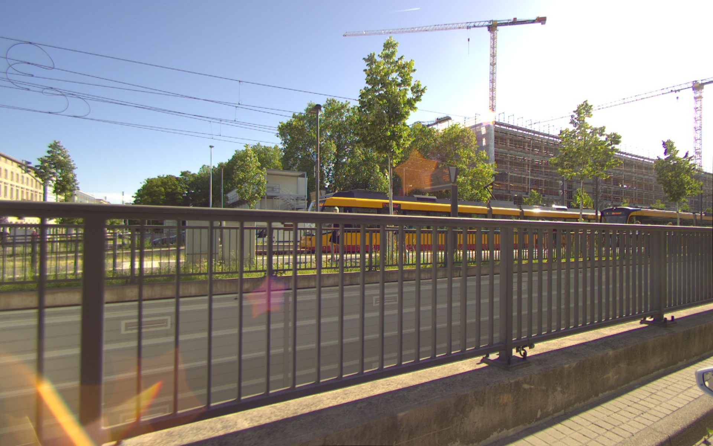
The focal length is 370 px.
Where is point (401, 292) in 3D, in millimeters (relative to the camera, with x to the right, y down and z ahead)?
(1051, 1594, 9134)

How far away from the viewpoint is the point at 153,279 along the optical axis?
6.59 m

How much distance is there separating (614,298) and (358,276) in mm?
5614

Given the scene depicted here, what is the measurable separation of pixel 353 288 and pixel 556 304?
8.02 metres

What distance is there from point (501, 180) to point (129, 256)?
62.4 metres

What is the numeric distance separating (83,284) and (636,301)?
7.63 m

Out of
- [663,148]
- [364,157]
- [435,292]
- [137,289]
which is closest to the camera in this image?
[137,289]

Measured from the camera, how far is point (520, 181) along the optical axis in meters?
68.0

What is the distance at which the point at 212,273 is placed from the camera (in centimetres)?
791

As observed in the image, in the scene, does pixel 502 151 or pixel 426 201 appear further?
pixel 502 151

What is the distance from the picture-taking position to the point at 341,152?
2246 inches

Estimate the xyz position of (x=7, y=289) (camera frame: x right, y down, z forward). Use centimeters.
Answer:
(-527, 92, 549)

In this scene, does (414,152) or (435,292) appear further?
(414,152)

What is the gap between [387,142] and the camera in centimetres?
996

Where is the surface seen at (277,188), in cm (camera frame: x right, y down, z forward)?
(-946, -419, 4245)

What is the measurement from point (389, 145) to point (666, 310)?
7150mm

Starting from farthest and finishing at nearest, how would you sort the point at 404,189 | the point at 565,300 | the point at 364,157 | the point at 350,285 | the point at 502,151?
the point at 502,151 → the point at 364,157 → the point at 404,189 → the point at 565,300 → the point at 350,285

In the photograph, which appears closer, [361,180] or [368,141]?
[368,141]

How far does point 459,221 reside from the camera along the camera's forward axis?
7.97 feet

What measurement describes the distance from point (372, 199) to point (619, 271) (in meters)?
16.7

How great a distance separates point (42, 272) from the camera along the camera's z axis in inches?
285

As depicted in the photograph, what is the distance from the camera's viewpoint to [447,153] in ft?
172

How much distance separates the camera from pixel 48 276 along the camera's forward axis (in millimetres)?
7062
